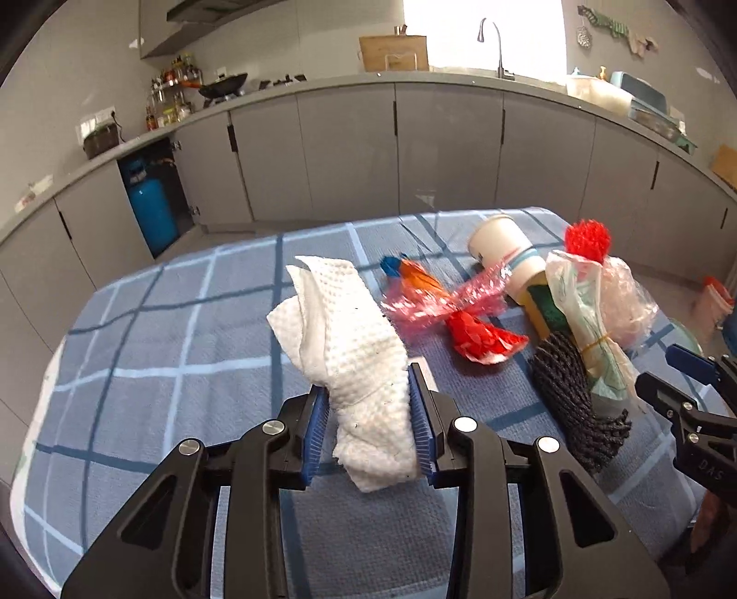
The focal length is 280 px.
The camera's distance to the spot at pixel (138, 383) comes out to 217 mm.
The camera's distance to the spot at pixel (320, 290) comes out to 105 mm.
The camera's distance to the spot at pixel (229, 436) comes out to 187 mm.
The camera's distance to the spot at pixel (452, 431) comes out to 75 mm.
